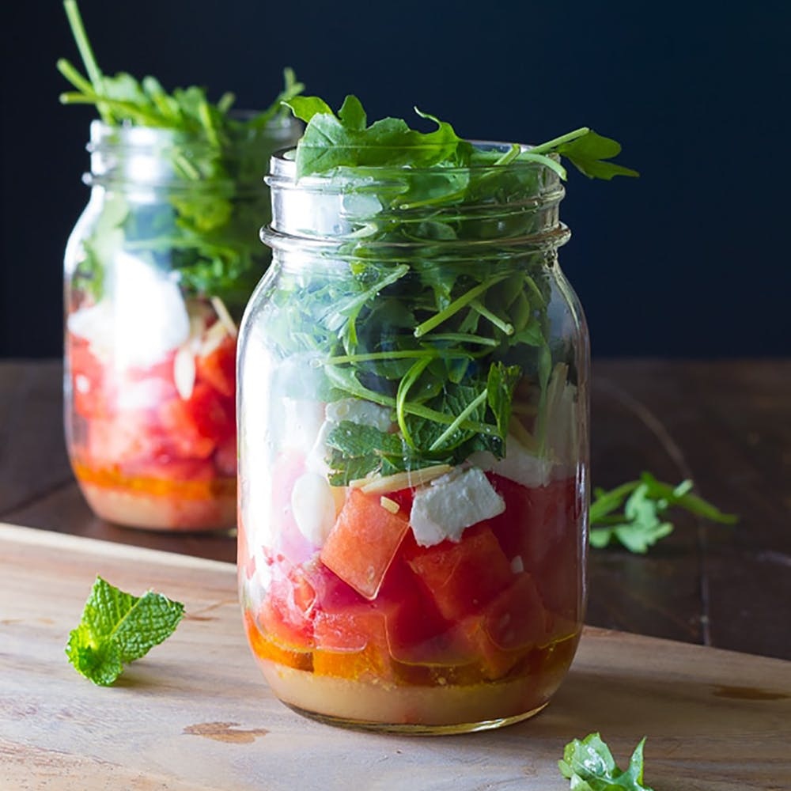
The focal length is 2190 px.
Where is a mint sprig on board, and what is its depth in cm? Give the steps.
Pixel: (119, 630)
Edge pixels: (70, 661), (167, 598)
Apparent span = sqrt((167 - 70)^2 + (661 - 598)^2) = 116 px
Real span ≈ 2.9 cm
Distance from the camera = focal length * real span / apparent span = 2190 * 2.9 / 116 = 54.8 cm
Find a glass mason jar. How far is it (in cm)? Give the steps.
Pixel: (416, 448)
Edge pixels: (412, 728), (416, 171)
Apparent span = sqrt((416 - 412)^2 + (728 - 171)^2) = 557 px
Real span ≈ 12.6 cm
Distance from the camera = focal length * real span / apparent span = 2190 * 12.6 / 557 = 49.5 cm
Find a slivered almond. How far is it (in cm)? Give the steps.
Pixel: (399, 480)
Edge pixels: (352, 488), (452, 468)
Apparent span = sqrt((452 - 352)^2 + (488 - 468)^2) = 102 px
Real span ≈ 2.2 cm
Distance from the camera = focal length * real span / apparent span = 2190 * 2.2 / 102 = 47.2 cm
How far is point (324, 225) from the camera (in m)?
0.494
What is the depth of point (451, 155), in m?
0.488
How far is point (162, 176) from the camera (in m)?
0.678
